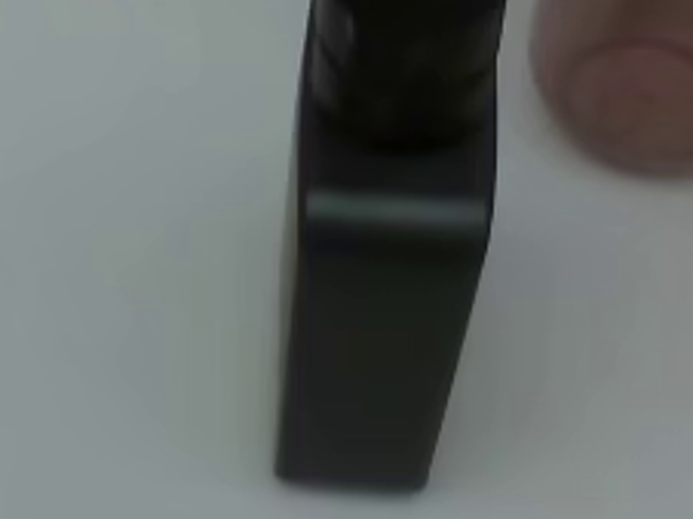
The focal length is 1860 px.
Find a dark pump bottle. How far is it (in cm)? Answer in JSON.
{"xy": [400, 102], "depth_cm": 30.6}
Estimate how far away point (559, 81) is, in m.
0.43
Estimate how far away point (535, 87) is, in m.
0.45
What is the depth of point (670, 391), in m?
0.40
